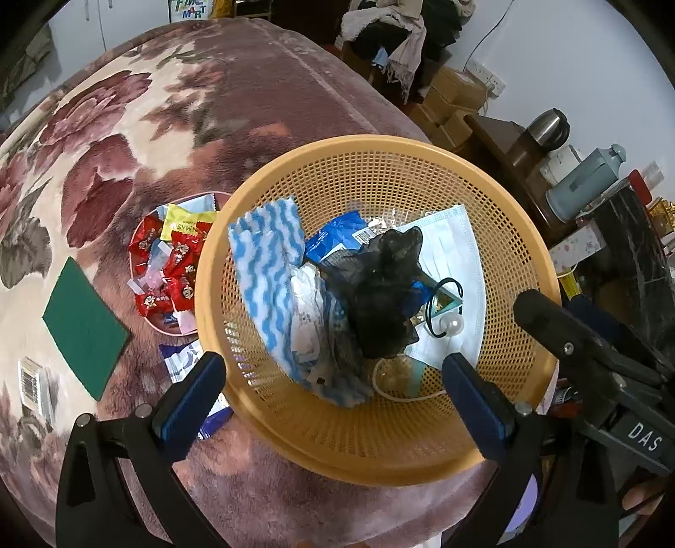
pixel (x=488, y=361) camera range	0.196m
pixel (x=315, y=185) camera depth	0.235m
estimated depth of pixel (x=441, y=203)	0.247m
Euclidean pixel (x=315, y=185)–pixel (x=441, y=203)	0.130m
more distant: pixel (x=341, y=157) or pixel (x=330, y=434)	pixel (x=341, y=157)
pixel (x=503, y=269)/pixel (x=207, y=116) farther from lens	pixel (x=207, y=116)
